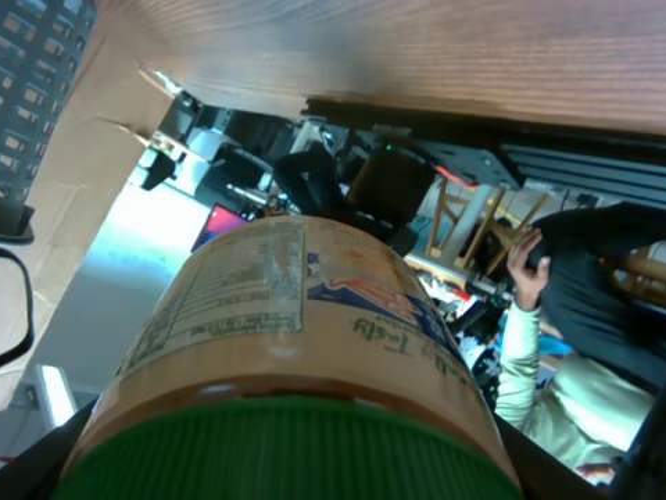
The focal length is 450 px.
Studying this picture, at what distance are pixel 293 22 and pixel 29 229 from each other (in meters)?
0.33

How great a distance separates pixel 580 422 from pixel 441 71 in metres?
1.42

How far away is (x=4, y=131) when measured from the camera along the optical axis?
399 millimetres

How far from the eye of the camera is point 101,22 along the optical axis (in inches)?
25.70

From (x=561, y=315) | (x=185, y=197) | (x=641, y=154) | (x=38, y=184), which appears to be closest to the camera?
(x=641, y=154)

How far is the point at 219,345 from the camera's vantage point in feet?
0.21

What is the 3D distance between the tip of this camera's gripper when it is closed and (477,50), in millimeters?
253

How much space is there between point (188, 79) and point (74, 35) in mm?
317

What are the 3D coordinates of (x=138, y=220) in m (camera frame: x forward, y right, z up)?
(3.661, -1.647, 0.251)

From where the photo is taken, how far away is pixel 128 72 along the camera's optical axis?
760 millimetres

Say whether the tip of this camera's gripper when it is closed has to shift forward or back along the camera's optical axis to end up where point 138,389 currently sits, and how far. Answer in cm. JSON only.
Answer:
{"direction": "back", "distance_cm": 3.3}

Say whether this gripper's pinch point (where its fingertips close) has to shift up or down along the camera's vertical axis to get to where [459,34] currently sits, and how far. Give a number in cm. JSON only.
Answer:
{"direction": "up", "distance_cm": 16.0}

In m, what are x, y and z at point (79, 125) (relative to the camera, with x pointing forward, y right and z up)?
(0.724, -0.430, 0.211)

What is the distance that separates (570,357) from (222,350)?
1629 millimetres

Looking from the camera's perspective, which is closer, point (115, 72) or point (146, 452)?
point (146, 452)

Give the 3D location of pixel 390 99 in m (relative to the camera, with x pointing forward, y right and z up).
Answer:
(0.404, 0.050, 0.133)

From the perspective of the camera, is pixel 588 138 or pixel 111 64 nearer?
pixel 588 138

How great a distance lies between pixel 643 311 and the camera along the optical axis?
119.3 centimetres

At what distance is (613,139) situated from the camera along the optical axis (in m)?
0.29

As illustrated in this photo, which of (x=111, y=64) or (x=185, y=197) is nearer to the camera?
(x=111, y=64)

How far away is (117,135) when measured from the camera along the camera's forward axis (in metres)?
0.78

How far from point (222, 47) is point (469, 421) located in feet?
1.69

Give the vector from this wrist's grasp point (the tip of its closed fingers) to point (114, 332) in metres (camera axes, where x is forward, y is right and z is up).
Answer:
(3.742, -1.936, -0.701)

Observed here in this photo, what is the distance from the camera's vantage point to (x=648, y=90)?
0.24 meters

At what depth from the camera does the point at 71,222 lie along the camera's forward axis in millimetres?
769

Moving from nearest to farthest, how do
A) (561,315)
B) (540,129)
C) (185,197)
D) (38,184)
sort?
(540,129)
(38,184)
(561,315)
(185,197)

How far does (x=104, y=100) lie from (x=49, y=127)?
13.80 inches
